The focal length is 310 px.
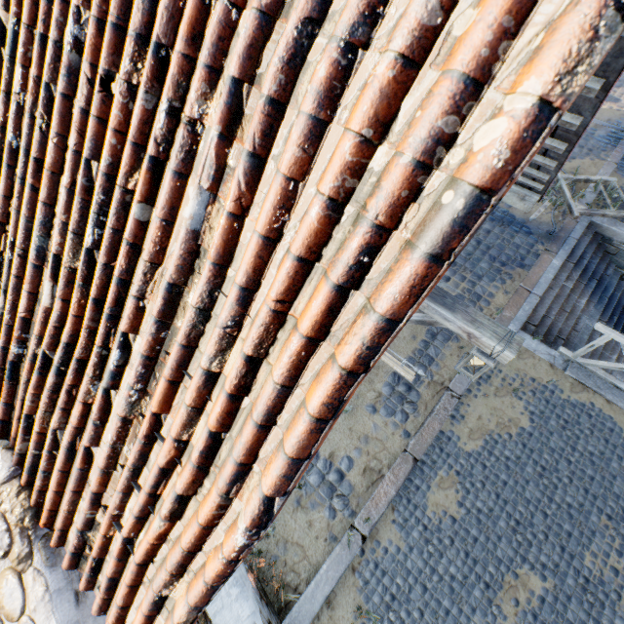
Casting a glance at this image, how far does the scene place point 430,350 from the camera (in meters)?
6.27

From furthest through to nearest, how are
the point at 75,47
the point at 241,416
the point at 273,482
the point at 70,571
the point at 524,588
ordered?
the point at 524,588
the point at 70,571
the point at 75,47
the point at 241,416
the point at 273,482

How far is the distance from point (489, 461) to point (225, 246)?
5.85m

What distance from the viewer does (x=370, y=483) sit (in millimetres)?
5090

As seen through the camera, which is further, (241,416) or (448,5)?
(241,416)

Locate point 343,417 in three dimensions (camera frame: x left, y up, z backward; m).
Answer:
(-0.57, -1.91, -5.63)

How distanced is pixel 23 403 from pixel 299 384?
8.62 ft

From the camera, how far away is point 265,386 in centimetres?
122

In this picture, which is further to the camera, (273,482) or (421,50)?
(273,482)

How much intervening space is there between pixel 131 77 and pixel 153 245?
80 cm

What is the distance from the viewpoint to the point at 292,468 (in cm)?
119

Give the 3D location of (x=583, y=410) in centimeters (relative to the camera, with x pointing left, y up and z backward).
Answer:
(-488, -178, -560)

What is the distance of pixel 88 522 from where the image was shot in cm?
205

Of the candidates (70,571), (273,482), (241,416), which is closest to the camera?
(273,482)

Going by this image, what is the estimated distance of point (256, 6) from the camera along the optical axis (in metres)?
1.08

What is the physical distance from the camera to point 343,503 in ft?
16.2

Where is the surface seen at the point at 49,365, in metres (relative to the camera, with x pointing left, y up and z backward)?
(1.84, -0.37, -2.18)

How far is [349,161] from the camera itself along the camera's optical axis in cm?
97

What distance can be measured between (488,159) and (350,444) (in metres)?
5.34

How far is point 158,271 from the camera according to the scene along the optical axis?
1531 mm

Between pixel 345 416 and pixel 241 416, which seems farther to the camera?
pixel 345 416

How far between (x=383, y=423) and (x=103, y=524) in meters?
4.48

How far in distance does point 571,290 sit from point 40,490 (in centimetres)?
1006
